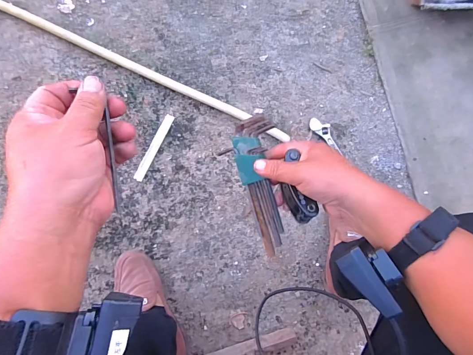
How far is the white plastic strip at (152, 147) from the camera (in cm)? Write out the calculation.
Opposite edges: (171, 115), (136, 181)
Actual size ≈ 17.8 cm
Size in pixels = √((171 - 136)² + (181 - 115)²) = 75 px
Focal length ≈ 310 px
Distance from the camera = focal length × actual size / size in pixels = 310 × 17.8 / 75 = 73.6 cm
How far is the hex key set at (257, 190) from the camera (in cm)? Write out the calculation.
Opposite edges: (256, 115), (269, 257)
Actual size ≈ 18.4 cm
Size in pixels = √((269 - 256)² + (257 - 115)²) = 143 px
Distance from the camera = focal length × actual size / size in pixels = 310 × 18.4 / 143 = 39.9 cm
